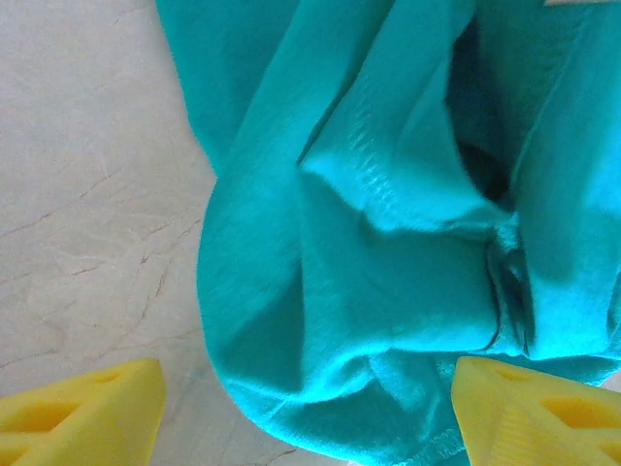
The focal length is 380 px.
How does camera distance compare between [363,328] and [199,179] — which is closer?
[363,328]

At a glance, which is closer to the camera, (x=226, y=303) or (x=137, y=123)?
(x=226, y=303)

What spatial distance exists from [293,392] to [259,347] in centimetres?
1.3

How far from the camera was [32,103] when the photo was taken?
13.4cm

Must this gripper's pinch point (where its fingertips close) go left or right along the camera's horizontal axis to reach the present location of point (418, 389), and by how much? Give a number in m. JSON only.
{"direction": "right", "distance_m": 0.028}

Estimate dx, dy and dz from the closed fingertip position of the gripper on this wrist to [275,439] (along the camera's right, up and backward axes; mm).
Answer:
(-11, -33, -33)

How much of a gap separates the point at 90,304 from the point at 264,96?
0.293ft

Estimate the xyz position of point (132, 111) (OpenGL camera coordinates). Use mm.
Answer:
(-64, 46, -140)

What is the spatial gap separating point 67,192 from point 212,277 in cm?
7.4

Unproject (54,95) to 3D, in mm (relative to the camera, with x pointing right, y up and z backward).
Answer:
(-90, 50, -136)

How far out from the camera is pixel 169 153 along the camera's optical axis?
0.139m

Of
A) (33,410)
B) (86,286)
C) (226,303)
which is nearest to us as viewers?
(33,410)

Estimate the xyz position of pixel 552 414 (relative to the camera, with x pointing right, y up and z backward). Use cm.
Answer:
(4.2, -3.1, -6.4)

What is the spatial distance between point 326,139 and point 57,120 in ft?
0.352

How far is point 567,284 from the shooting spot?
8.3 centimetres

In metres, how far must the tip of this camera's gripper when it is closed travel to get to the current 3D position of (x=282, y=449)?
0.049

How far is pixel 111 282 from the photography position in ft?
0.414

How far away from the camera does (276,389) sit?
88 mm

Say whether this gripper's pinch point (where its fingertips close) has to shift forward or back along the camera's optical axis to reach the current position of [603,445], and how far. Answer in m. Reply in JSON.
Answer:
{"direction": "back", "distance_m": 0.036}

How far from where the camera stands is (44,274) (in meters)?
0.123

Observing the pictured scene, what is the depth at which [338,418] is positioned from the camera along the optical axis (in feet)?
0.320

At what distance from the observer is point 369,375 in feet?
0.315

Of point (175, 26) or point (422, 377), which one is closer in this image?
point (422, 377)

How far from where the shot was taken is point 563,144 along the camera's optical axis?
0.079 m

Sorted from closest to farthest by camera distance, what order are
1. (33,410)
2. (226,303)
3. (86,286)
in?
(33,410) → (226,303) → (86,286)

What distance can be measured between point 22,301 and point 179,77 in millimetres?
94

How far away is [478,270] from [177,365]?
97mm
